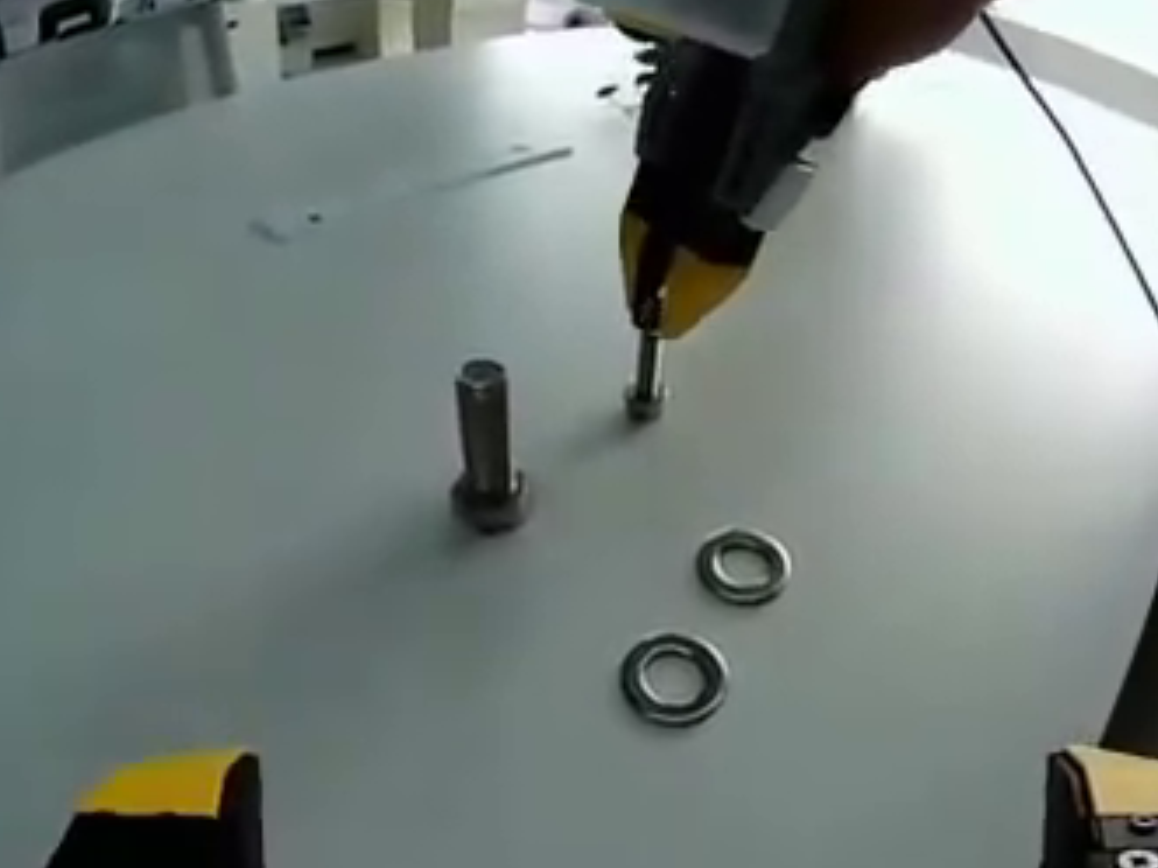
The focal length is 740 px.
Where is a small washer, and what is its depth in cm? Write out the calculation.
Position in the image: (666, 645)
Opposite edges: (620, 680), (725, 680)
Size in pixels = 725 - 620 = 105 px
Real size ≈ 3.6 cm
Depth = focal length · real size / size in pixels = 740 · 3.6 / 105 = 25.4 cm
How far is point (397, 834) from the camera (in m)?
0.191
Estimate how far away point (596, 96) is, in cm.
85.1
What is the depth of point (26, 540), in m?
0.259
